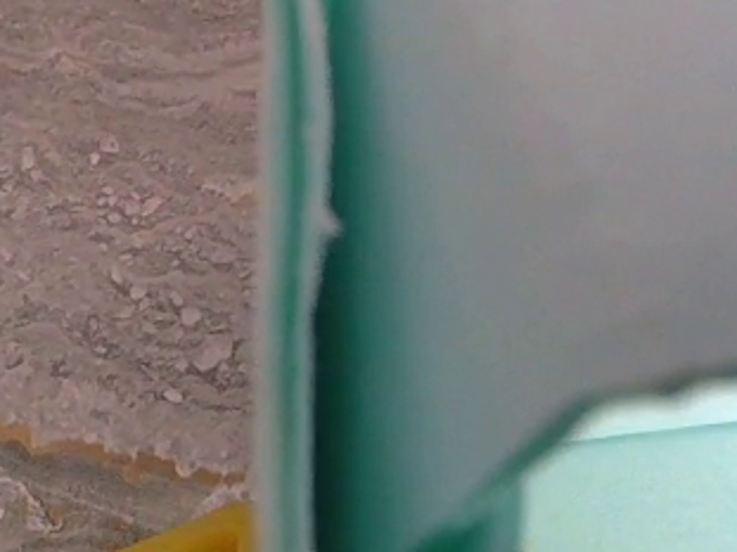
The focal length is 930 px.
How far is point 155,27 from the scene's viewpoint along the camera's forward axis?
159 mm

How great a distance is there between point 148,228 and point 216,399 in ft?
0.102

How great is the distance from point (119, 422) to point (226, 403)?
0.058 feet

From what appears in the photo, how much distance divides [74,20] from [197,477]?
0.081 meters

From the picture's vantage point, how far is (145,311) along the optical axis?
155 millimetres

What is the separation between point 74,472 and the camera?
5.95 inches

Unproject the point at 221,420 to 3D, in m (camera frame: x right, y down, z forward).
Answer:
(-0.025, 0.024, 0.156)

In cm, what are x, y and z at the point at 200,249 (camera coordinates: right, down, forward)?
(-2.9, -0.5, 15.8)

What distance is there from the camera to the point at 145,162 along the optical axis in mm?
157

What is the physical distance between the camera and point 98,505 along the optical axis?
5.96 inches

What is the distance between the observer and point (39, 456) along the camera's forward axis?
15.0 centimetres

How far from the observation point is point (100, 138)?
15.6 centimetres

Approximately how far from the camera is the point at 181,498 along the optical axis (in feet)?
0.506

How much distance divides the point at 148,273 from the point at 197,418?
26 millimetres
